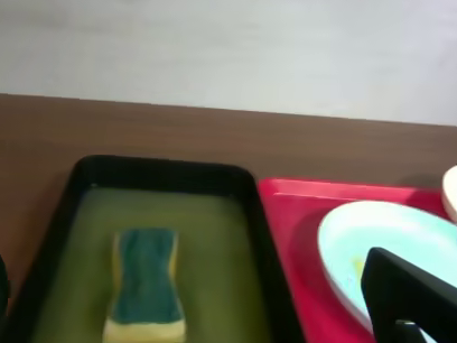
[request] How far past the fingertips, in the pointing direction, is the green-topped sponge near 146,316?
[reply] 9.5 centimetres forward.
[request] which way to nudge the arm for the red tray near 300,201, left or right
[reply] Should be right.
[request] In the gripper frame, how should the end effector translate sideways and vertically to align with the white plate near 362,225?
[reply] The gripper should go 18.5 centimetres right and 17.5 centimetres down.
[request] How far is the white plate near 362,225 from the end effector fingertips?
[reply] Approximately 34.6 centimetres.
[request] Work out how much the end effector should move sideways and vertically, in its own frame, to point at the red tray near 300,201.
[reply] Aligning the claw with the red tray near 300,201 in the gripper frame takes 13.1 centimetres right and 17.4 centimetres down.
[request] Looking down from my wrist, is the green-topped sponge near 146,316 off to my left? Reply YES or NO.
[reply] YES.
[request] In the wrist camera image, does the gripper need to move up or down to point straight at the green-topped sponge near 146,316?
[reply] Nudge it down.
